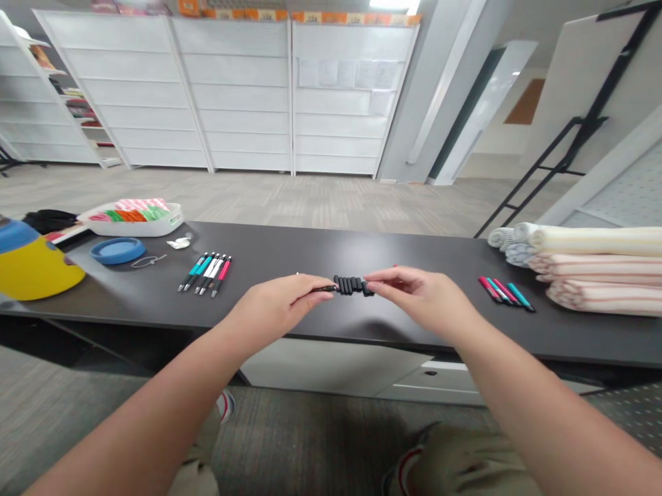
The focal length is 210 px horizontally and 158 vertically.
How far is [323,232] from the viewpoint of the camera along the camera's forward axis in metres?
1.97

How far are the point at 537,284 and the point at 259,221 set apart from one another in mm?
1702

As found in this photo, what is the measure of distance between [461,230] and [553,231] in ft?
5.49

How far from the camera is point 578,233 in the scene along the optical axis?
451 millimetres

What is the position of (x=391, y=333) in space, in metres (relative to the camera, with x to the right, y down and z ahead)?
(0.097, 0.184, 0.364)

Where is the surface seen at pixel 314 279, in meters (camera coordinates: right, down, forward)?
(-0.020, 0.050, 0.254)

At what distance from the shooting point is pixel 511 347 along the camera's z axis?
23.4cm

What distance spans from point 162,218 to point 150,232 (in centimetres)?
5.8

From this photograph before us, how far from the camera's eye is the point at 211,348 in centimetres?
21.3

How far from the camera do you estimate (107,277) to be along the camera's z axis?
391 millimetres

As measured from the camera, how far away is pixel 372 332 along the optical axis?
0.37 m

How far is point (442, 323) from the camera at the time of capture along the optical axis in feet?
0.83

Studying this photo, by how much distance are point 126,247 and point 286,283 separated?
455 mm

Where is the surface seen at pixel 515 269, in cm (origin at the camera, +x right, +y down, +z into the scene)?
(43.4, 6.6, 55.2)

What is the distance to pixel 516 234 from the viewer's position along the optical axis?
0.55 m

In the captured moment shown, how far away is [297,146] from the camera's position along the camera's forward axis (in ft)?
8.73

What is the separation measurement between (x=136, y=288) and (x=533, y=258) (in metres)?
0.80
